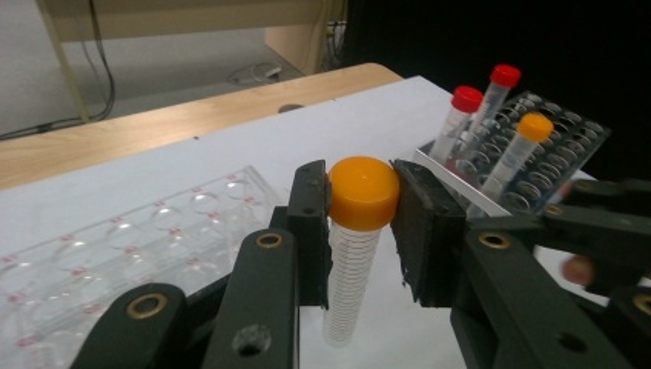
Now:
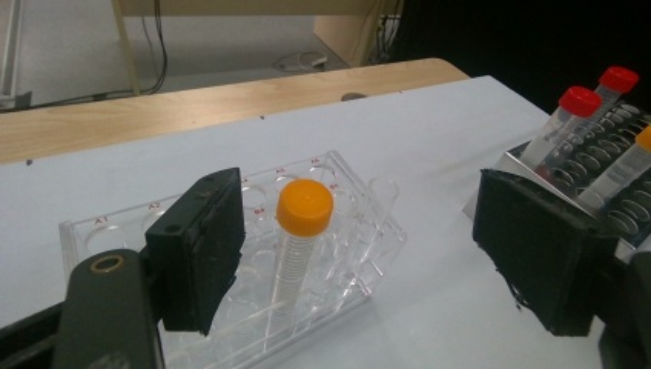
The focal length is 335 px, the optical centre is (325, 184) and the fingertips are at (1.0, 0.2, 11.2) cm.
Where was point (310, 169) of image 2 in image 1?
[229, 186]
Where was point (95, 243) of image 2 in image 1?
[4, 282]
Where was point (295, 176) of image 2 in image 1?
[213, 194]
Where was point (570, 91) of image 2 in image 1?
[457, 91]
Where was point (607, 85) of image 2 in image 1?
[497, 82]
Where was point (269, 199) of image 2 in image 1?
[186, 218]
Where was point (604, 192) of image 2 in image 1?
[501, 177]
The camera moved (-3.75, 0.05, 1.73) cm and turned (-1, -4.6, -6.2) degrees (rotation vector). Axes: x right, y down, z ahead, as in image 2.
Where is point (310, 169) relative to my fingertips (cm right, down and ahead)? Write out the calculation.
In image 1: (229, 186)
Lens distortion: small
Without the rotation = (229, 186) rotated by (1, 4.6, 6.2) degrees = (258, 171)
Parallax in x = 258 - 310 = -52 px
Pixels from centre = 258 - 325 = -67 px
Depth = (focal length × move right - pixels from centre × move ahead) / parallax = (335 × (-3.75) - (-67) × 1.73) / (-52) = (-1256.25 - (-115.91)) / (-52) = -1140.34 / (-52) = 21.9 cm
Right of the camera = (x - centre x) × depth / focal length = (310 - 325) × 21.9 / 335 = -1.0 cm
Down from the camera = (y - centre y) × depth / focal length = (169 - 184) × 21.9 / 335 = -1.0 cm
From the fingertips = (right, down, depth) - fingertips = (-1.0, -1.0, 21.9) - (1.0, 0.2, 11.2) = (-2.0, -1.2, 10.7) cm
Between the fingers? no
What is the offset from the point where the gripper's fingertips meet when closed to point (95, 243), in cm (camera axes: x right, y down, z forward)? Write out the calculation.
In image 1: (4, 282)
Lens distortion: small
Without the rotation = (4, 282) rotated by (1, 4.6, 6.2) degrees = (46, 238)
Parallax in x = 46 - 95 = -49 px
Pixels from centre = 46 - 325 = -279 px
Depth = (focal length × move right - pixels from centre × move ahead) / parallax = (335 × (-3.75) - (-279) × 1.73) / (-49) = (-1256.25 - (-482.67)) / (-49) = -773.58 / (-49) = 15.8 cm
Right of the camera = (x - centre x) × depth / focal length = (95 - 325) × 15.8 / 335 = -10.8 cm
Down from the camera = (y - centre y) × depth / focal length = (243 - 184) × 15.8 / 335 = 2.8 cm
From the fingertips = (right, down, depth) - fingertips = (-10.8, 2.8, 15.8) - (1.0, 0.2, 11.2) = (-11.8, 2.6, 4.6) cm
Between the fingers? no
